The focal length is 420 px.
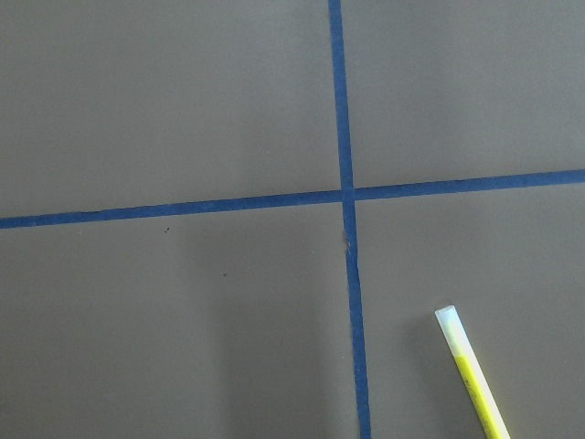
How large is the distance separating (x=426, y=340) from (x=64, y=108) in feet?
1.237

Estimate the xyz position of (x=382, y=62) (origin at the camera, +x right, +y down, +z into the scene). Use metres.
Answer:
(0.073, -0.128, 0.347)

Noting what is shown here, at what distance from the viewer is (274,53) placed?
36.0cm

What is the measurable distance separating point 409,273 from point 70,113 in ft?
1.090

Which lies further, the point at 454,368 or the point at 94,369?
the point at 94,369

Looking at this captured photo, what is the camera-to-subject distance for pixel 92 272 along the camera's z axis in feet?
1.249

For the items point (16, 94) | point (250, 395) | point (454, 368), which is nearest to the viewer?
point (454, 368)

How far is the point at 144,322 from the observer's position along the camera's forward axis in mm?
373

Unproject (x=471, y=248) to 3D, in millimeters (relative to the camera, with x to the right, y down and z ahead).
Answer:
(141, 24, 335)

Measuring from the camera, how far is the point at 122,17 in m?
0.380

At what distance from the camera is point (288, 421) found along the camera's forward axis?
0.354 meters

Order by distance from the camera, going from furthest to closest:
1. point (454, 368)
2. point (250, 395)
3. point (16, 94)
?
point (16, 94) > point (250, 395) > point (454, 368)

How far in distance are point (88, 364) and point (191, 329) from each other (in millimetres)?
103

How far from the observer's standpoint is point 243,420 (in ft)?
1.178

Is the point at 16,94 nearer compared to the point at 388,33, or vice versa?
the point at 388,33

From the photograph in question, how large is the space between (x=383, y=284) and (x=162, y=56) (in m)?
0.275

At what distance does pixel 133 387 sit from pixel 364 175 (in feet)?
0.896

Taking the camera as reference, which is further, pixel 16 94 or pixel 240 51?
pixel 16 94

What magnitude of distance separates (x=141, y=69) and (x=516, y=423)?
0.429 metres

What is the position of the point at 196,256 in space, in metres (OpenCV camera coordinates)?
(-0.084, 0.033, 0.367)

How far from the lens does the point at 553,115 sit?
32.8cm

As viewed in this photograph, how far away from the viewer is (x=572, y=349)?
323 millimetres

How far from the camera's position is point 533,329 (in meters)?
0.327
